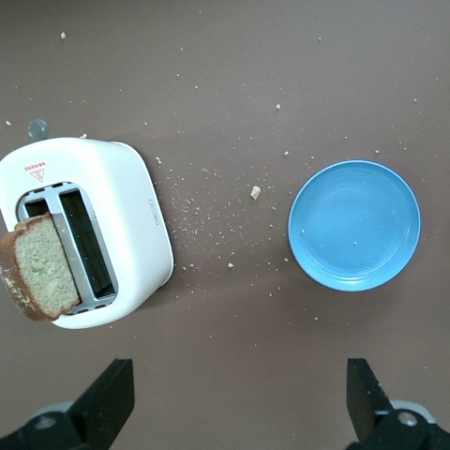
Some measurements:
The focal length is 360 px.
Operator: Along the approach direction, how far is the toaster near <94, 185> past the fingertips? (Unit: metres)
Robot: roughly 0.246 m
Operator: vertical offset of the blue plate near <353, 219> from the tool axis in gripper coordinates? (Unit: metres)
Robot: 0.042 m up
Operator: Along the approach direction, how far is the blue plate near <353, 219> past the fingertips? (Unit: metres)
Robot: roughly 0.399 m
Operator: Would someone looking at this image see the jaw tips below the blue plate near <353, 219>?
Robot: yes
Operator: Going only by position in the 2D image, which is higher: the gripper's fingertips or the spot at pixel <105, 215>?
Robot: the spot at pixel <105, 215>
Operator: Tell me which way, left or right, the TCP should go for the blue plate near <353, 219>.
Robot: right
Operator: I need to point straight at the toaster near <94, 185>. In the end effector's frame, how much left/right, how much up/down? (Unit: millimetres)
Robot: 180 mm to the left and 90 mm up
